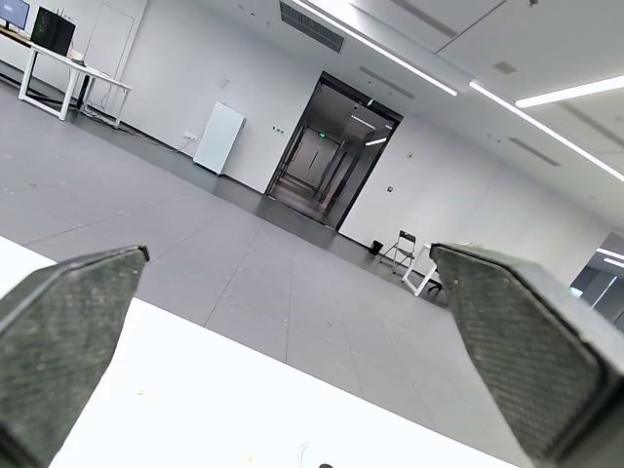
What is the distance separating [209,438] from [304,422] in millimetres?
120

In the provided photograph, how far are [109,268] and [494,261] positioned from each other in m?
0.093

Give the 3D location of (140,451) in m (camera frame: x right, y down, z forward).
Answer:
(-0.141, 0.181, 0.254)

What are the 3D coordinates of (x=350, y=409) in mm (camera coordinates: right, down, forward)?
(64, 237, 418)

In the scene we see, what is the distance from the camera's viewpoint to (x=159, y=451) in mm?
261

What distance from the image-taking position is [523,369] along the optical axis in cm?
5.9

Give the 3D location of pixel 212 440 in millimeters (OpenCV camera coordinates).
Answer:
(-91, 195, 292)

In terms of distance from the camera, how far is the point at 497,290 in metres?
0.065

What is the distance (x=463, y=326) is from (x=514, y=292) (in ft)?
0.076

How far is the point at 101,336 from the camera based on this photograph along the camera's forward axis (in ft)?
0.243

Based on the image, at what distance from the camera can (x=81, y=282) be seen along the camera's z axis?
66mm

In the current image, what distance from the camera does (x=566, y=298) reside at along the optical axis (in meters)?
0.054

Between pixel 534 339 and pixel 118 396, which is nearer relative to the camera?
pixel 534 339

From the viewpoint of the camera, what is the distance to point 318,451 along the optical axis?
334mm

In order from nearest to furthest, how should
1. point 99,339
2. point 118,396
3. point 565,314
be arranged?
point 565,314, point 99,339, point 118,396

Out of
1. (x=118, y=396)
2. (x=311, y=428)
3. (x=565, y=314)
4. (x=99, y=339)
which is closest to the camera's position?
(x=565, y=314)

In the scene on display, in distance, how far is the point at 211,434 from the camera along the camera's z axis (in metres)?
0.296

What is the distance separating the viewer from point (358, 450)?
362mm

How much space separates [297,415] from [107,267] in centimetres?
36.0

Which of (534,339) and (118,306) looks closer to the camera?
(534,339)

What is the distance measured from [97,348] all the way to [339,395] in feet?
1.400

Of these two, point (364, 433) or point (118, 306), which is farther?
point (364, 433)

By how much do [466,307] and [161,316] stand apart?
419 mm
